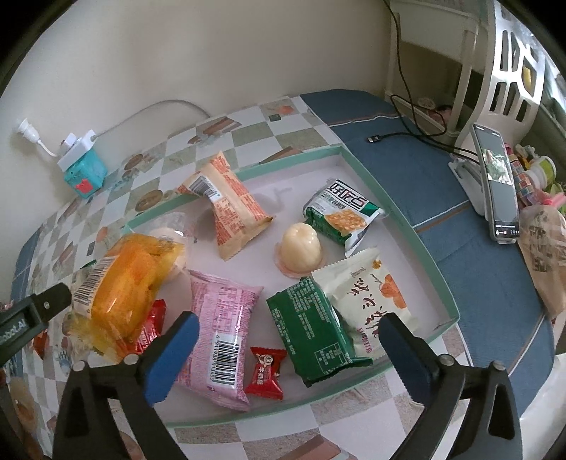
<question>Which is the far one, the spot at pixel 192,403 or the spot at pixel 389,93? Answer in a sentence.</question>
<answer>Of the spot at pixel 192,403 and the spot at pixel 389,93, the more remote from the camera is the spot at pixel 389,93.</answer>
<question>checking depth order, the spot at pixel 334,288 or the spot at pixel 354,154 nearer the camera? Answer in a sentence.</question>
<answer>Between the spot at pixel 334,288 and the spot at pixel 354,154, the lens is nearest to the spot at pixel 334,288.</answer>
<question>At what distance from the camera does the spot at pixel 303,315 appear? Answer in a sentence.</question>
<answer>The distance between the lens and the spot at pixel 303,315 is 14.5 cm.</answer>
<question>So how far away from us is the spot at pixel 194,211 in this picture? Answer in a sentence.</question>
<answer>The spot at pixel 194,211 sits 24.1 cm from the camera.</answer>
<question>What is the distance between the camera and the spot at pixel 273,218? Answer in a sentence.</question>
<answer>The spot at pixel 273,218 appears at a camera distance of 21.5 cm.</answer>
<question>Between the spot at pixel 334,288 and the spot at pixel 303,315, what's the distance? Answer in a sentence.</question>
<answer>Taking depth into account, the spot at pixel 334,288 and the spot at pixel 303,315 are 3.9 cm apart.</answer>
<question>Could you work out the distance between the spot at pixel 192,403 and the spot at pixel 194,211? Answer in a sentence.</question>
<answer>A string stretched from the spot at pixel 192,403 to the spot at pixel 194,211 would measure 20.7 cm.</answer>
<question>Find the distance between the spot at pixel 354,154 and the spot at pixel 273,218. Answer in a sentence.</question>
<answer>The spot at pixel 273,218 lies at a distance from the spot at pixel 354,154 of about 15.7 cm.</answer>
